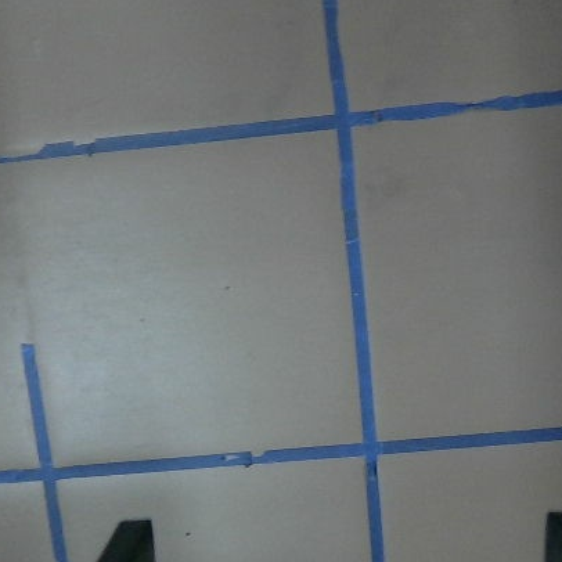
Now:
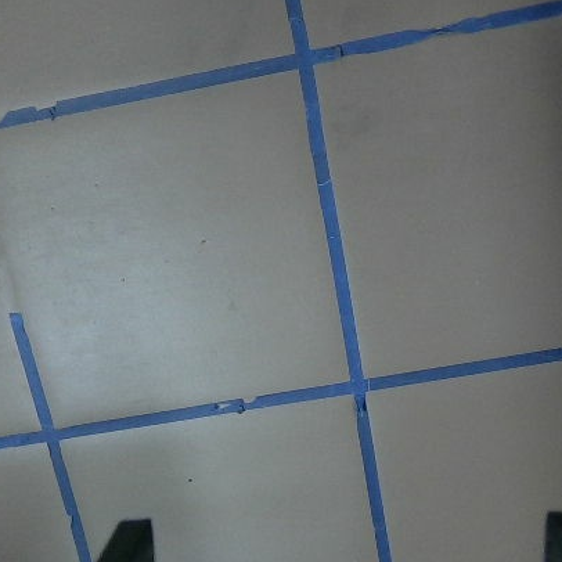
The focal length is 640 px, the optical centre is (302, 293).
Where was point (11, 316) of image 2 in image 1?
[23, 346]
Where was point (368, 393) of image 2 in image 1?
[380, 457]
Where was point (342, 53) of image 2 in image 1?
[380, 118]
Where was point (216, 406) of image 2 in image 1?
[223, 457]
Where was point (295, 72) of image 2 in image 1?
[333, 132]
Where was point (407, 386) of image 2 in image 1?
[419, 453]
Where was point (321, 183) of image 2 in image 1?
[350, 241]
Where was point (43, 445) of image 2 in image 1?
[39, 483]
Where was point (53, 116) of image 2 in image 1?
[90, 153]
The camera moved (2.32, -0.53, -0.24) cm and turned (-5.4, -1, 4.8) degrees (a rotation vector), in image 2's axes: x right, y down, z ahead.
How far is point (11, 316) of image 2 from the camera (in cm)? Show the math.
Same point in image 1: (23, 346)
Lens distortion: small
Corrected for the turn = (23, 346) rotated by (5.4, 1, -4.8) degrees = (40, 308)
Shift in x = 40 − 11 = 29 px
Pixels from centre = 40 − 302 = -262 px
Depth = (focal length × move right − pixels from centre × move ahead) ÷ shift = (640 × 2.32 − (-262) × (-0.24)) ÷ 29 = (1484.8 − 62.88) ÷ 29 = 1421.92 ÷ 29 = 49.0 cm
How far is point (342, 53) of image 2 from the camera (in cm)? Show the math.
Same point in image 1: (380, 118)
Lens distortion: small
Corrected for the turn = (380, 118) rotated by (5.4, 1, -4.8) degrees = (376, 44)
Shift in x = 376 − 342 = 34 px
Pixels from centre = 376 − 302 = 74 px
Depth = (focal length × move right − pixels from centre × move ahead) ÷ shift = (640 × 2.32 − 74 × (-0.24)) ÷ 34 = (1484.8 − (-17.76)) ÷ 34 = 1502.56 ÷ 34 = 44.2 cm
